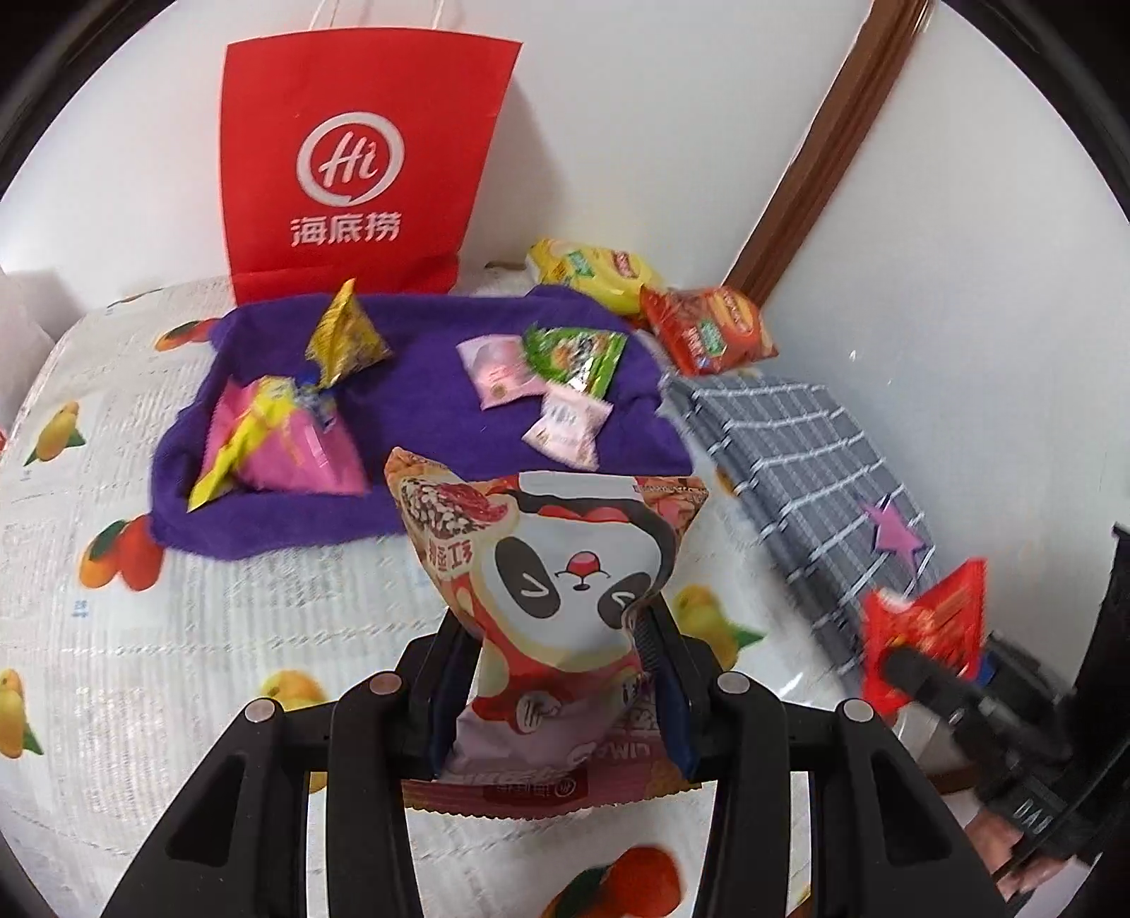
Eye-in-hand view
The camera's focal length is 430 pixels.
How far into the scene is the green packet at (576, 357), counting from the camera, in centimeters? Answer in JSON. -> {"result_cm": 33.0}
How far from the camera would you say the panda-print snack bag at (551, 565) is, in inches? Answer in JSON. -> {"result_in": 3.0}
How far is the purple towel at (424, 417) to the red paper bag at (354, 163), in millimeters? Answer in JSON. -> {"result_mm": 220}
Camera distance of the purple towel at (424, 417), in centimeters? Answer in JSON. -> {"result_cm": 29.5}
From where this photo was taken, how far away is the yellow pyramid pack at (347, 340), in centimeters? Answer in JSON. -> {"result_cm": 24.9}
